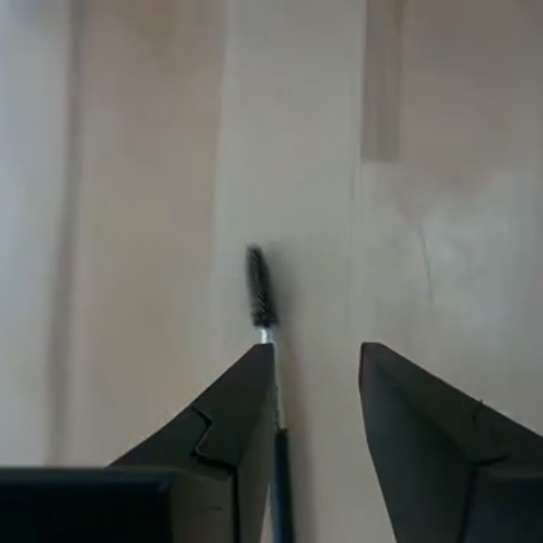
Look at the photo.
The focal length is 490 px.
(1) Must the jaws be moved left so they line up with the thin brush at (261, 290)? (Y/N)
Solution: Y
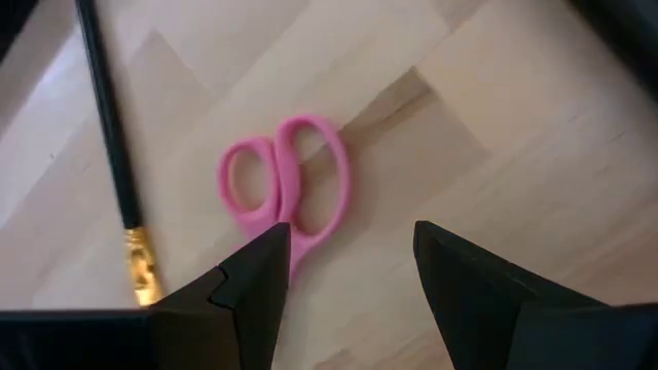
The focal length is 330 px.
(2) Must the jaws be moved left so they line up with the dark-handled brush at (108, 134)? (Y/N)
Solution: Y
